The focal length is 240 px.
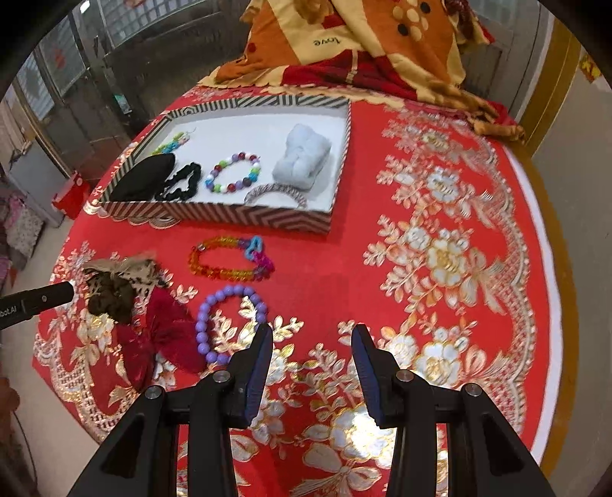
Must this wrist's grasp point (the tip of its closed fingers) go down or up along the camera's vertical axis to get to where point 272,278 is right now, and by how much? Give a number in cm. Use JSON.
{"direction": "up", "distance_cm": 3.0}

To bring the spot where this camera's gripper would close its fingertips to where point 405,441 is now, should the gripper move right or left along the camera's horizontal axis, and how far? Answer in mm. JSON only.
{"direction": "right", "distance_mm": 26}

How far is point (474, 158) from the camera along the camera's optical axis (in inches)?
10.84

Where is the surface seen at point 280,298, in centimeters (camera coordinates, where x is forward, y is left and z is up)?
(20.0, 2.3, -2.3)

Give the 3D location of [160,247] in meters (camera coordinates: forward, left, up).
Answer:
(0.226, 0.165, 0.027)

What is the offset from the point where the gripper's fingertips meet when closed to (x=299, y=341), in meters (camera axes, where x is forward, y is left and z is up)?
(0.055, 0.008, -0.021)

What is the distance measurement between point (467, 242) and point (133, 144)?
571 millimetres

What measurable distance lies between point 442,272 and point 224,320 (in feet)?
0.680

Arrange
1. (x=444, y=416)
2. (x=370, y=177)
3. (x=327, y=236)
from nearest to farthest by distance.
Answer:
(x=444, y=416) → (x=327, y=236) → (x=370, y=177)

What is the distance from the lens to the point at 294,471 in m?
0.139

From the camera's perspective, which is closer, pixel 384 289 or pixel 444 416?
pixel 444 416

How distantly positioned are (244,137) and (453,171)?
0.982 feet

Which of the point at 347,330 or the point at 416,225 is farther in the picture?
the point at 416,225

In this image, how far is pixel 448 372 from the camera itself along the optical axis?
164 millimetres

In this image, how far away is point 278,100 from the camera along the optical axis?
0.291 metres

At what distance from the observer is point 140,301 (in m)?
0.202

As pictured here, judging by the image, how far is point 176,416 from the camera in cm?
6.2

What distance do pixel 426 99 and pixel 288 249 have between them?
0.417 metres

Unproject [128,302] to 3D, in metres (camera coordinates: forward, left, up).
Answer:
(0.194, 0.189, -0.033)

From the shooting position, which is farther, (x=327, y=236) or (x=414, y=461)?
(x=327, y=236)

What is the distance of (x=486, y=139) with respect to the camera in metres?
0.302

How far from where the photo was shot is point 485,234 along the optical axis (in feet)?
0.715

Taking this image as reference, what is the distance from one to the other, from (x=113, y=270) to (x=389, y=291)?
0.287 m

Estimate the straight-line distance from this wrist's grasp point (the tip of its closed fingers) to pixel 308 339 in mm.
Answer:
59

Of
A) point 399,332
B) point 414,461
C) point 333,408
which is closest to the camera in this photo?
point 414,461

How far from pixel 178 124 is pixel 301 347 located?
44.5 cm

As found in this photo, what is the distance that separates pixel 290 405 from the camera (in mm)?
163
